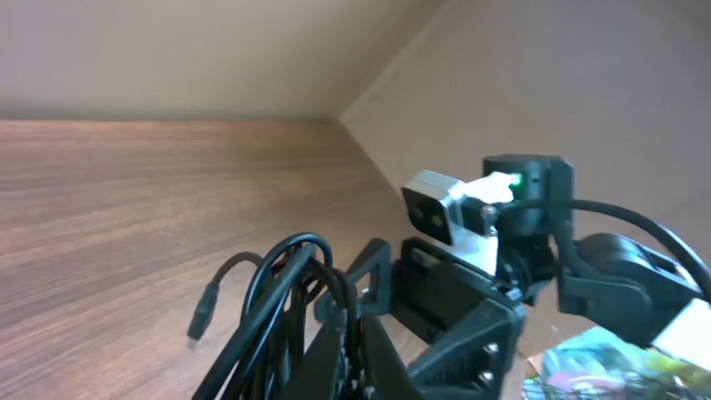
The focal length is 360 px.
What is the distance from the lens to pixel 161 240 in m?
0.437

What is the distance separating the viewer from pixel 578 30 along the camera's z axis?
2.393 feet

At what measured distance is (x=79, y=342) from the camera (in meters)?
0.323

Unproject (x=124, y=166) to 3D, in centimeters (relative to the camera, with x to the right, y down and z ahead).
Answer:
(-30.1, -4.6, 46.5)

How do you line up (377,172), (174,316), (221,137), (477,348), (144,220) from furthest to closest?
(377,172)
(221,137)
(144,220)
(174,316)
(477,348)

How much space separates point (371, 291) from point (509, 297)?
10.7 cm

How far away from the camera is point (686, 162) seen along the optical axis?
2.238ft

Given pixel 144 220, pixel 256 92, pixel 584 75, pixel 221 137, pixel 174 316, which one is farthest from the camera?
pixel 584 75

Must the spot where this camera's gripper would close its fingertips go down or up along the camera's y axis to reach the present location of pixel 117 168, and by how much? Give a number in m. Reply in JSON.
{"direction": "up", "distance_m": 0.076}

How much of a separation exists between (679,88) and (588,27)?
0.203m

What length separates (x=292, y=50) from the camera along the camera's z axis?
646 millimetres

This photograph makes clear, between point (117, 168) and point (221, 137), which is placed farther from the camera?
point (221, 137)

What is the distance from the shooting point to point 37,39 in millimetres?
368

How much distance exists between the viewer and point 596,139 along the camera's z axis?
0.747 meters

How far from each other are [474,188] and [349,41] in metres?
0.602

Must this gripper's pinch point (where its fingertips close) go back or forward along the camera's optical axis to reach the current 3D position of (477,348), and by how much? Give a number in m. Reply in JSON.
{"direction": "forward", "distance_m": 0.112}

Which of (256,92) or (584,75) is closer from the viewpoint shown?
(256,92)

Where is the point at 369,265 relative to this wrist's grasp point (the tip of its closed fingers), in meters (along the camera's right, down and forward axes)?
(0.011, 0.015, 0.180)

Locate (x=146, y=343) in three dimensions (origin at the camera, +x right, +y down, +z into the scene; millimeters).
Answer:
(-210, 143, 358)

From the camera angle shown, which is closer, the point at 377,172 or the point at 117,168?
the point at 117,168

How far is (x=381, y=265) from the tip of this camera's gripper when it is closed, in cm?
19.1

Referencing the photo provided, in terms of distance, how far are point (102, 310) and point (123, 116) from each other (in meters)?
0.299

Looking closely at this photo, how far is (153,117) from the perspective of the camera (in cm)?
55.6

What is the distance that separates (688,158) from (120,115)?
989 millimetres

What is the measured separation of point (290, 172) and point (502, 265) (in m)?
0.500

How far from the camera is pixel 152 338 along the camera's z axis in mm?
365

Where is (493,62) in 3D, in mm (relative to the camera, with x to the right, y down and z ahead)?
(314, -315, 815)
